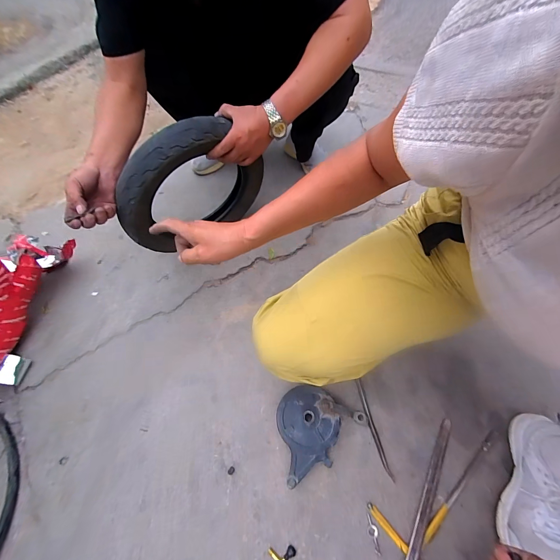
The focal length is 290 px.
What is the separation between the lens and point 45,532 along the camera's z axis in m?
0.51

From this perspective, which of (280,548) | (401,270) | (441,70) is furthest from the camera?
(280,548)

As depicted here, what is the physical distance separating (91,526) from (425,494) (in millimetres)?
607

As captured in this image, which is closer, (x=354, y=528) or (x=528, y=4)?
(x=528, y=4)

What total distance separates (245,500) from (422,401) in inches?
16.15

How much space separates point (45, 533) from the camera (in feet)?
1.68

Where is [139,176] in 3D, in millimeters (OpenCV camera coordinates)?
(-261, -193, 533)

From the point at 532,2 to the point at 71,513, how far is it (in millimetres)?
843

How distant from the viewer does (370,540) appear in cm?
49.5

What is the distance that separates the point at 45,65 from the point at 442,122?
2155 millimetres

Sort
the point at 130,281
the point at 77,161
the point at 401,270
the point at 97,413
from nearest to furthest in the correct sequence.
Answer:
the point at 401,270 < the point at 97,413 < the point at 130,281 < the point at 77,161

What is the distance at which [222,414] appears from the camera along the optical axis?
60.7 cm

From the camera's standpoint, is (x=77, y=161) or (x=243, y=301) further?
(x=77, y=161)

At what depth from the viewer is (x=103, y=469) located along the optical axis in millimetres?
562

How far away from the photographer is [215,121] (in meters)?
0.57

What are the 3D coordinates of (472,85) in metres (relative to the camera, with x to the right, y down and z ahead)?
(0.106, -0.107, 0.157)

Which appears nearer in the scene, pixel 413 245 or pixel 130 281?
pixel 413 245

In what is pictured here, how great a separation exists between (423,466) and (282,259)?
56.4 centimetres

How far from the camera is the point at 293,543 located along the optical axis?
496mm

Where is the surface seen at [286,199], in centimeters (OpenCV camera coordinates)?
(0.9, -11.1, 39.8)

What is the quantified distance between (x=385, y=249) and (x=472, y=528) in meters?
0.51

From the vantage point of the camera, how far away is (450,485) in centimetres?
53.5

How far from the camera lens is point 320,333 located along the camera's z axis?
0.45 m
